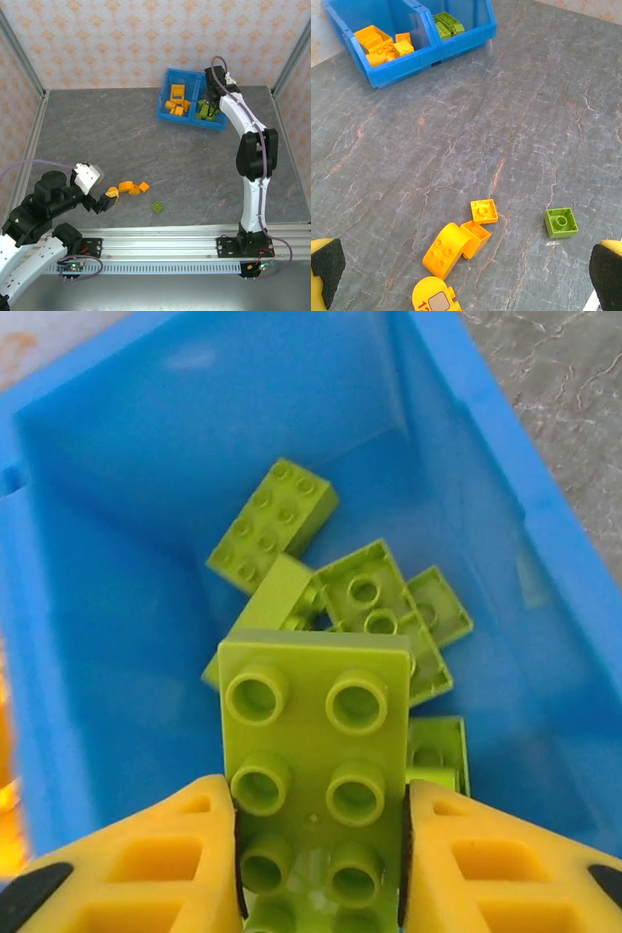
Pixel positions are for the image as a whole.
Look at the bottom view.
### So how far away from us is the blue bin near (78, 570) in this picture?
6.9 inches

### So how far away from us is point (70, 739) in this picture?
5.6 inches

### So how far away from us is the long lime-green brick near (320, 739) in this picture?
3.2 inches

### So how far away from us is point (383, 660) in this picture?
3.1 inches

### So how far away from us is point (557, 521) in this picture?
4.5 inches

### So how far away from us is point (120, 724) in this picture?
6.4 inches

